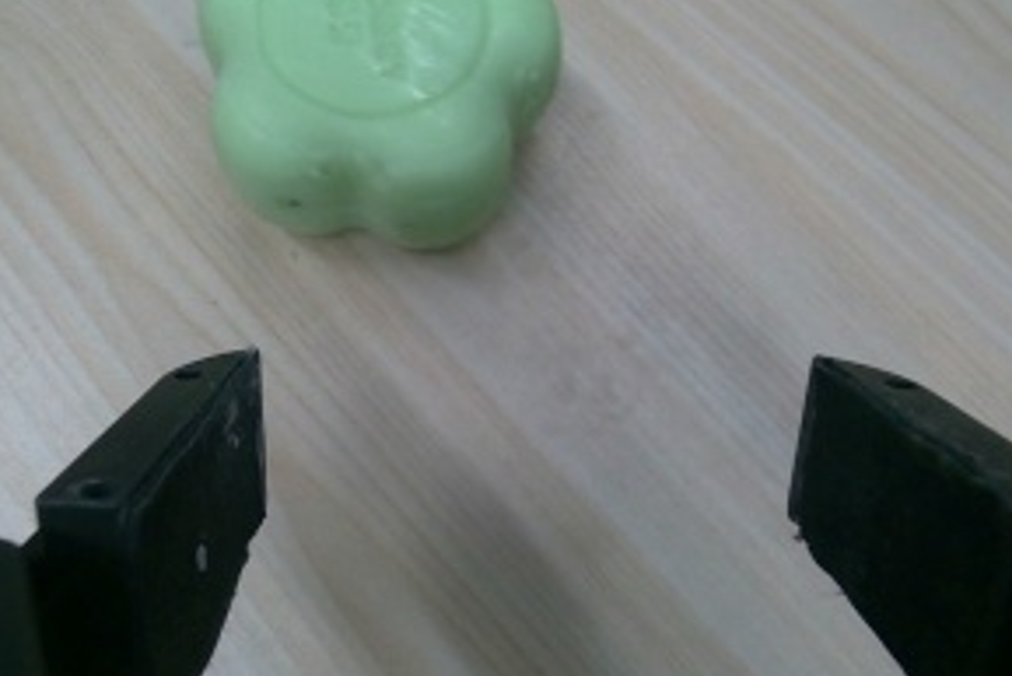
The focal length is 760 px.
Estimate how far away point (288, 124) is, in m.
0.12
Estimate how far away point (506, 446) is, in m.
0.15
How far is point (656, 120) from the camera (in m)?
0.17
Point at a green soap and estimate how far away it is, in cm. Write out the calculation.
Position in the image: (379, 33)
Opposite edges: (218, 84), (555, 84)
Apparent size = 555 - 218 = 337 px
Actual size ~ 5.7 cm
Distance from the camera = focal length * actual size / apparent size = 760 * 5.7 / 337 = 12.9 cm
